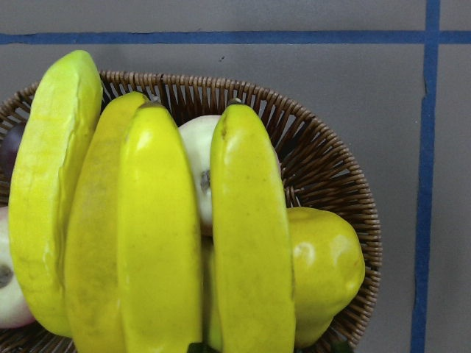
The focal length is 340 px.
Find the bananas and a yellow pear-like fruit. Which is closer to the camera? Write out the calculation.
Bananas: at (243, 242), depth ≈ 15.5 cm
Yellow pear-like fruit: at (327, 272), depth ≈ 18.2 cm
Depths: 15.5 < 18.2
Answer: bananas
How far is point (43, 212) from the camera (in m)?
0.182
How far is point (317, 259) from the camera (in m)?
0.183
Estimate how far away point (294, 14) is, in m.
0.268
